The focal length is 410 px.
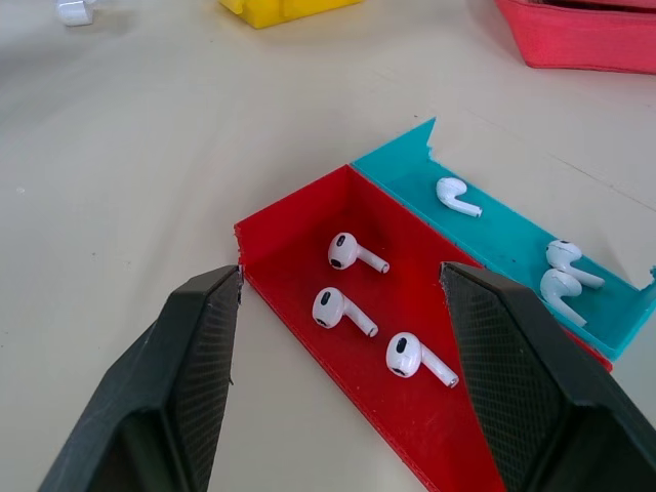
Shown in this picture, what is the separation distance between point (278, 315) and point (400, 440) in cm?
7.9

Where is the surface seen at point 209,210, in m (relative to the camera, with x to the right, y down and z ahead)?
(-0.072, -0.021, 0.256)

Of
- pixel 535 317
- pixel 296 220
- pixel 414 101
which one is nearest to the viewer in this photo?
pixel 535 317

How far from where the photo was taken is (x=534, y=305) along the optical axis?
7.3 cm

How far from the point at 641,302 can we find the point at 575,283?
0.094 feet

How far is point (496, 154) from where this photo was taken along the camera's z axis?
0.955 ft

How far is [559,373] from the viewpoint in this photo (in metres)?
0.059

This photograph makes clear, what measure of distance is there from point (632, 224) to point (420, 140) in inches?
5.38

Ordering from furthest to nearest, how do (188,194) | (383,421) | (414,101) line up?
(414,101) > (188,194) > (383,421)

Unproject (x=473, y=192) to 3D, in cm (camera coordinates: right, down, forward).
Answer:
(9.4, -3.3, 25.6)

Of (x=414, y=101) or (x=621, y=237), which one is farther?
(x=414, y=101)

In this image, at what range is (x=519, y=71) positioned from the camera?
1.221 ft

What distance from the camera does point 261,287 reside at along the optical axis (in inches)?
8.15

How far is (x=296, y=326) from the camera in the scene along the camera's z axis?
19.4cm

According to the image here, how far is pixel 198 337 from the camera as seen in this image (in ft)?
0.226

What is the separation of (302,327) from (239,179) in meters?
0.124

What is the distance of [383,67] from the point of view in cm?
37.7

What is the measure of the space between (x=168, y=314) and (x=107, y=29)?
469mm

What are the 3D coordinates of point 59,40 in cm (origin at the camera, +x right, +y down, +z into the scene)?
(-26.6, -20.6, 40.6)

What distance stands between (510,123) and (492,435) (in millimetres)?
296

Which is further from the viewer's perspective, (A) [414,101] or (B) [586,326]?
(A) [414,101]

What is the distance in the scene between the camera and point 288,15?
41.9cm

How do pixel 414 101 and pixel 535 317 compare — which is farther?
pixel 414 101
